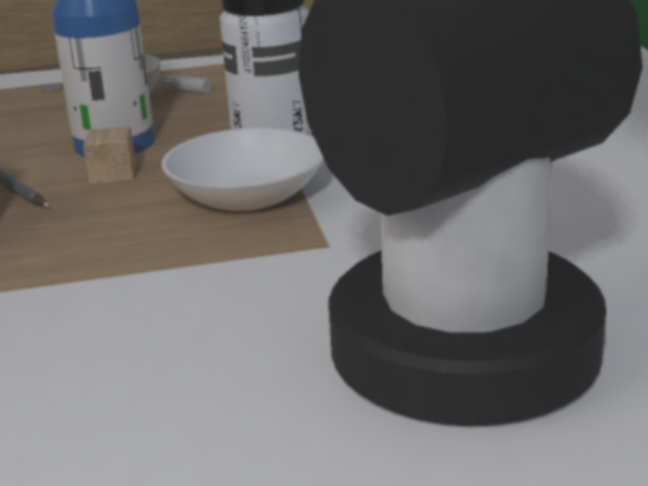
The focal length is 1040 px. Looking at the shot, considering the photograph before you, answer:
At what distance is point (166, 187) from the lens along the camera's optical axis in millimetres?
746

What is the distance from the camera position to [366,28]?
16.58 inches

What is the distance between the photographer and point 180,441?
47.2 centimetres

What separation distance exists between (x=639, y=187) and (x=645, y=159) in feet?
0.168

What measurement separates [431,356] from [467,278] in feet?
0.127

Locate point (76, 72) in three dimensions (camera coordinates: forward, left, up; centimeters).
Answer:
(77.7, 18.7, 12.9)

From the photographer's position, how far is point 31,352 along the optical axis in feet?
1.798

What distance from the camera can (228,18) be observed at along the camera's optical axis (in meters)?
0.762

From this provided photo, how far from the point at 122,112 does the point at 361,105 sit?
394 millimetres

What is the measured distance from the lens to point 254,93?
77.3 centimetres

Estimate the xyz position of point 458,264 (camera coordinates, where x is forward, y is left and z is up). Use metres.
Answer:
(0.463, -0.059, -0.009)

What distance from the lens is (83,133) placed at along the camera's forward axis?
0.800m

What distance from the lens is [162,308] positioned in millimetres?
584
